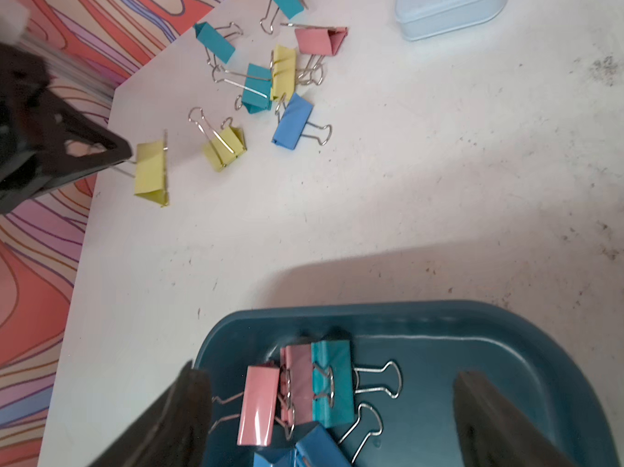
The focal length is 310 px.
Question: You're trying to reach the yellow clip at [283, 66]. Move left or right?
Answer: Left.

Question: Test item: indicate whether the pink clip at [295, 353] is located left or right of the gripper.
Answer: Left.

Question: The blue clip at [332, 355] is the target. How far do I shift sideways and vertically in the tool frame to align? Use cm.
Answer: Left: 0.5 centimetres, down: 10.2 centimetres.

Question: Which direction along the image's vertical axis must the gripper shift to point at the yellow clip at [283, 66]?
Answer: Up.

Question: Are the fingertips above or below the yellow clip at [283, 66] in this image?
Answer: Below.

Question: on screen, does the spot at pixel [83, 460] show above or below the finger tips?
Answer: Below.

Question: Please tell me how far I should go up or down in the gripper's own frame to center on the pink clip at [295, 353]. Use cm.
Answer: Down: 11.2 centimetres.

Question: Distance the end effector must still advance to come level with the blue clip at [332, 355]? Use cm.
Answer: 9.7 centimetres.

